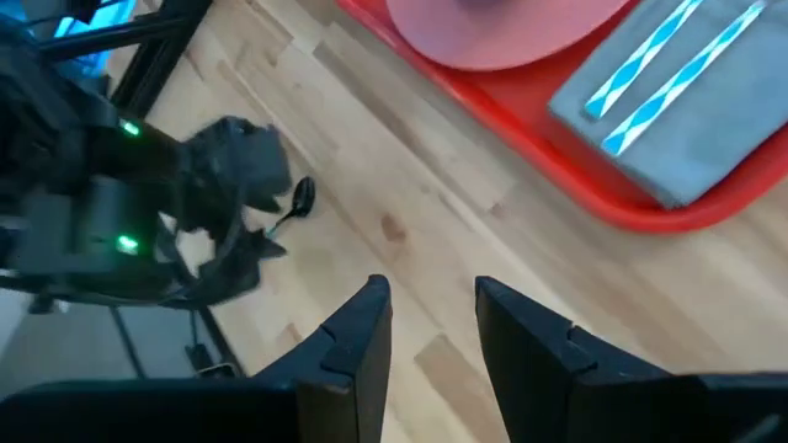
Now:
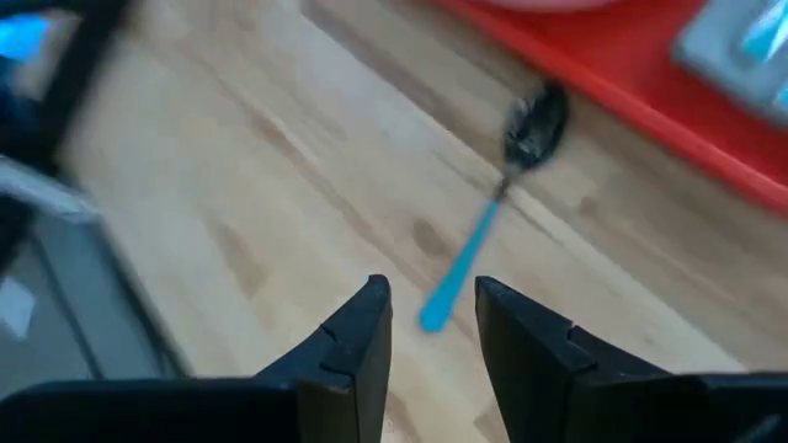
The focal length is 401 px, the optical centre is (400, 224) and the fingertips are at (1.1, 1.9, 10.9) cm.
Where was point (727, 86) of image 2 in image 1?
[579, 134]
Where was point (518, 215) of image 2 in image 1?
[453, 214]
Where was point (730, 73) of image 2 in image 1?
[582, 125]
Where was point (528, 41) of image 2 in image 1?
[460, 90]
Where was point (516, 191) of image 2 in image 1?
[451, 196]
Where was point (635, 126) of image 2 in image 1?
[524, 155]
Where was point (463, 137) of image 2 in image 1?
[416, 152]
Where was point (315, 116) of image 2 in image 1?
[319, 133]
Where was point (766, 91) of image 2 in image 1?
[599, 138]
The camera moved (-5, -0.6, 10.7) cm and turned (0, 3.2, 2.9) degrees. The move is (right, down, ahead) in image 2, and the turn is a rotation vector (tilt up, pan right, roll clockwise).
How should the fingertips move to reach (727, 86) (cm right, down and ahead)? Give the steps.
Match in image 1: (579, 134)
Lens distortion: small
With the camera's turn undone = (579, 134) rotated by (0, -3.2, -2.9) degrees = (548, 128)
Disparity in x = 548 − 727 = -179 px
Pixels from centre = 548 − 400 = 148 px
Depth = (focal length × move right − pixels from centre × move ahead) / disparity = (401 × (-5) − 148 × 10.7) / (-179) = (-2005 − 1583.6) / (-179) = -3588.6 / (-179) = 20.0 cm
Right of the camera ≈ 16.5 cm
Down from the camera ≈ -6.9 cm
From the fingertips = (right, down, depth) − fingertips = (16.5, -6.9, 20.0) − (1.1, 1.9, 10.9) = (15.4, -8.8, 9.1) cm
Between the fingers? no
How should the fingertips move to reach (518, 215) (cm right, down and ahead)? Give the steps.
Match in image 1: (453, 214)
Lens distortion: small
With the camera's turn undone = (453, 214) rotated by (0, -3.2, -2.9) degrees = (430, 212)
Disparity in x = 430 − 518 = -88 px
Pixels from centre = 430 − 400 = 30 px
Depth = (focal length × move right − pixels from centre × move ahead) / disparity = (401 × (-5) − 30 × 10.7) / (-88) = (-2005 − 321) / (-88) = -2326 / (-88) = 26.4 cm
Right of the camera = (x − centre x) × depth / focal length = (518 − 400) × 26.4 / 401 = 7.8 cm
Down from the camera = (y − centre y) × depth / focal length = (215 − 224) × 26.4 / 401 = -0.6 cm
From the fingertips = (right, down, depth) − fingertips = (7.8, -0.6, 26.4) − (1.1, 1.9, 10.9) = (6.7, -2.5, 15.5) cm
Between the fingers? no
